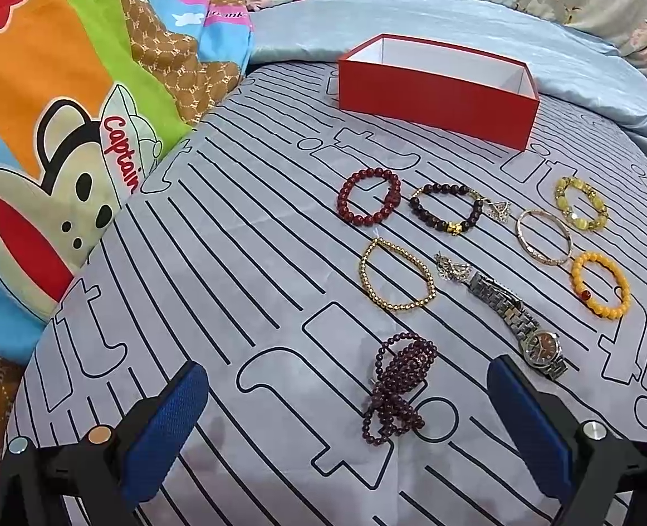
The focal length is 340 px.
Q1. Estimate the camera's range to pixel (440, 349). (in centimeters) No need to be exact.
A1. ~19 cm.

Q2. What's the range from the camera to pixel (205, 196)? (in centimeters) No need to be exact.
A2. ~29 cm.

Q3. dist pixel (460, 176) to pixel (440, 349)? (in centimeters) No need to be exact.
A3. ~18 cm.

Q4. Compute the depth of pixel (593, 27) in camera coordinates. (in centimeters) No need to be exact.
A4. ~74 cm.

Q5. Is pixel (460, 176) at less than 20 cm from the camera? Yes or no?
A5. No.

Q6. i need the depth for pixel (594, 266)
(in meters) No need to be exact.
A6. ~0.22 m.

